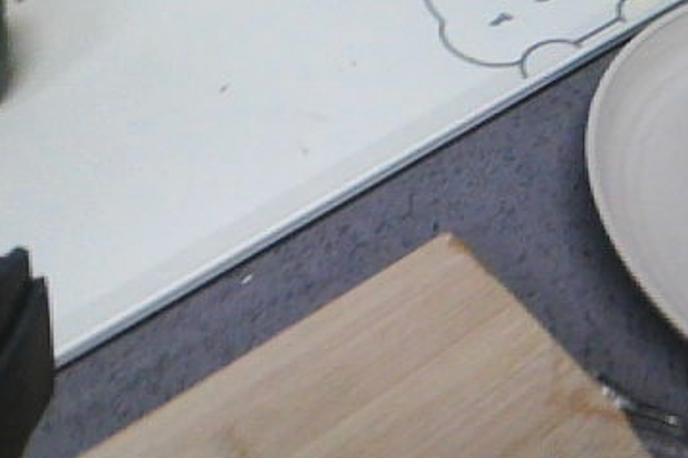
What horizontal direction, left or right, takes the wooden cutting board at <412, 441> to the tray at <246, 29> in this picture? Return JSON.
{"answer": "left"}
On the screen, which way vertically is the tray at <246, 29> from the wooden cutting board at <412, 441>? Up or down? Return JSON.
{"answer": "up"}
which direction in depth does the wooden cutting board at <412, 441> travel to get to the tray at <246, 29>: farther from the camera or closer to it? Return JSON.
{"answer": "farther"}
